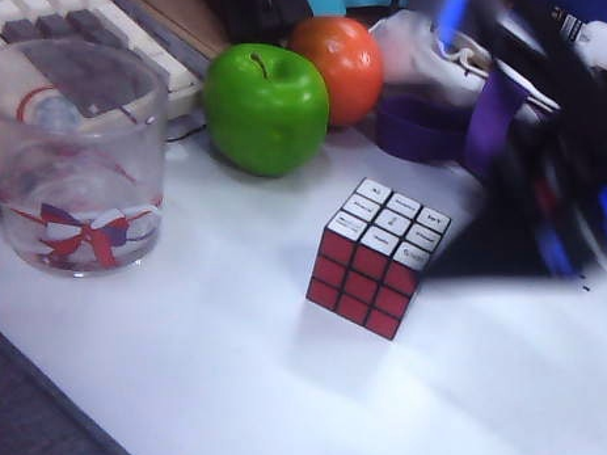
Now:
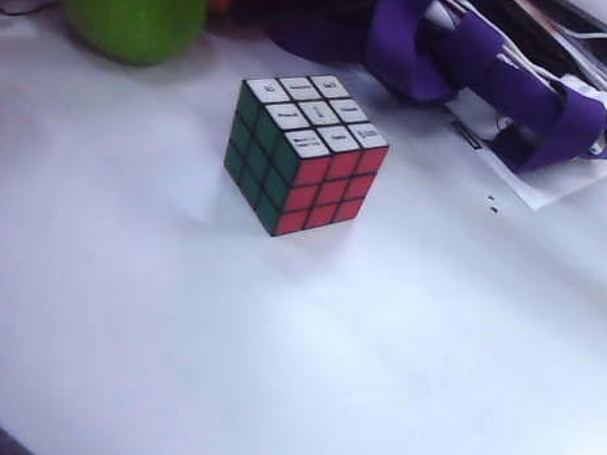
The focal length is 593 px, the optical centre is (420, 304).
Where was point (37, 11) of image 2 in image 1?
[187, 136]
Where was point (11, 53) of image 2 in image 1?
[168, 173]
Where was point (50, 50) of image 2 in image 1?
[199, 169]
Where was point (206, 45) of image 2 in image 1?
[323, 156]
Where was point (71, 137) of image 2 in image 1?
[220, 243]
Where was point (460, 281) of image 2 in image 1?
[559, 360]
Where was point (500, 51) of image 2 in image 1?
hidden
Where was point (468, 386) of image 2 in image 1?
out of view
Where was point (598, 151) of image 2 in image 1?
out of view
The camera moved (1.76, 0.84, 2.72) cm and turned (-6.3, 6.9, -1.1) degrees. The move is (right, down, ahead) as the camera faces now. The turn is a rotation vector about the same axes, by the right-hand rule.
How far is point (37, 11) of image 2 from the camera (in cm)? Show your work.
Match in image 1: (187, 136)
Lens distortion: small
With the camera's turn undone = (187, 136) rotated by (6.3, -6.9, 1.1) degrees = (93, 45)
Parallax in x = 93 - 37 = 56 px
Pixels from centre = 93 - 420 = -327 px
Depth = (focal length × move right - pixels from centre × move ahead) / parallax = (593 × 1.76 - (-327) × 2.72) / 56 = (1043.68 - (-889.44)) / 56 = 1933.12 / 56 = 34.5 cm
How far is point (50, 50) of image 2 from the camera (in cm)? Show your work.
Match in image 1: (199, 169)
Lens distortion: small
With the camera's turn undone = (199, 169) rotated by (6.3, -6.9, 1.1) degrees = (108, 83)
Parallax in x = 108 - 50 = 58 px
Pixels from centre = 108 - 420 = -312 px
Depth = (focal length × move right - pixels from centre × move ahead) / parallax = (593 × 1.76 - (-312) × 2.72) / 58 = (1043.68 - (-848.64)) / 58 = 1892.32 / 58 = 32.6 cm
